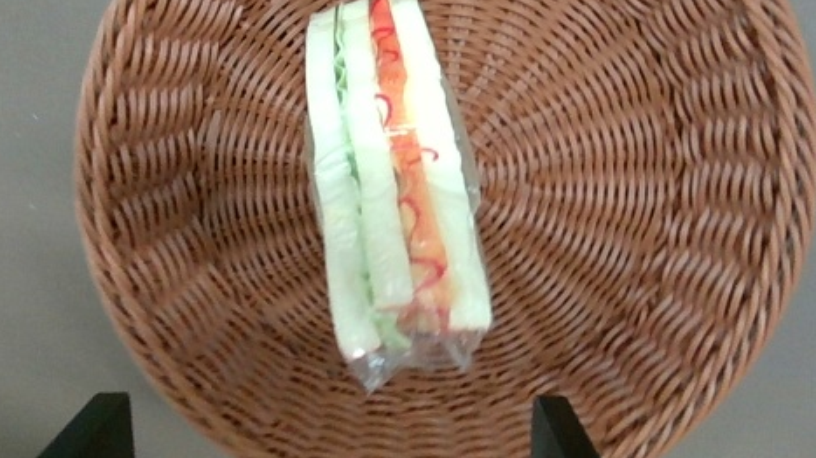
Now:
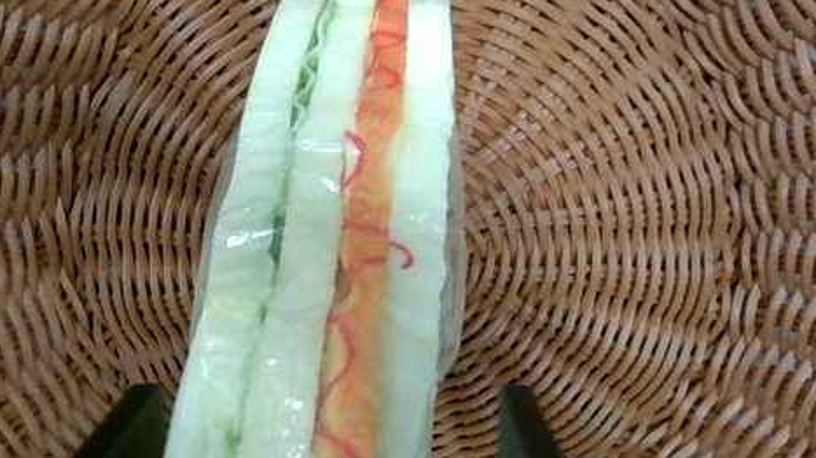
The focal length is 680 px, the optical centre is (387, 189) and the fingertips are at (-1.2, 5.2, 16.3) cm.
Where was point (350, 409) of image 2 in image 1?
[425, 242]
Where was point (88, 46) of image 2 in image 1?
[186, 102]
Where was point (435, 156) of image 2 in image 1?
[435, 91]
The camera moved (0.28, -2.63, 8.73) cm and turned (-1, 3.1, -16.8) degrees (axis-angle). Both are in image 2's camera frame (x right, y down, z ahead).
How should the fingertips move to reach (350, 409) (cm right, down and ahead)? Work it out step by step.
Match in image 1: (425, 242)
Lens distortion: small
Without the rotation = (425, 242) rotated by (1, -3.1, 16.8) degrees = (373, 234)
Shift in y = 234 − 409 = -175 px
Pixels from centre = 234 − 189 = 45 px
Depth = (focal length × move down − pixels from centre × move ahead) / shift = (680 × (-2.63) − 45 × 8.73) / (-175) = (-1788.4 − 392.85) / (-175) = -2181.25 / (-175) = 12.5 cm
Right of the camera = (x − centre x) × depth / focal length = (350 − 387) × 12.5 / 680 = -0.7 cm
Down from the camera = (y − centre y) × depth / focal length = (409 − 189) × 12.5 / 680 = 4.0 cm
From the fingertips = (right, down, depth) − fingertips = (-0.7, 4.0, 12.5) − (-1.2, 5.2, 16.3) = (0.5, -1.2, -3.8) cm
Would closing now pinch that exact spot? maybe
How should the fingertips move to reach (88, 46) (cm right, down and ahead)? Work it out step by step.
Match in image 1: (186, 102)
Lens distortion: small
Without the rotation = (186, 102) rotated by (1, -3.1, 16.8) degrees = (182, 28)
Shift in x = 182 − 88 = 94 px
Pixels from centre = 182 − 387 = -205 px
Depth = (focal length × move right − pixels from centre × move ahead) / shift = (680 × 0.28 − (-205) × 8.73) / 94 = (190.4 − (-1789.65)) / 94 = 1980.05 / 94 = 21.1 cm
Right of the camera = (x − centre x) × depth / focal length = (88 − 387) × 21.1 / 680 = -9.3 cm
Down from the camera = (y − centre y) × depth / focal length = (46 − 189) × 21.1 / 680 = -4.4 cm
From the fingertips = (right, down, depth) − fingertips = (-9.3, -4.4, 21.1) − (-1.2, 5.2, 16.3) = (-8.1, -9.6, 4.8) cm
Would closing now pinch that exact spot? no
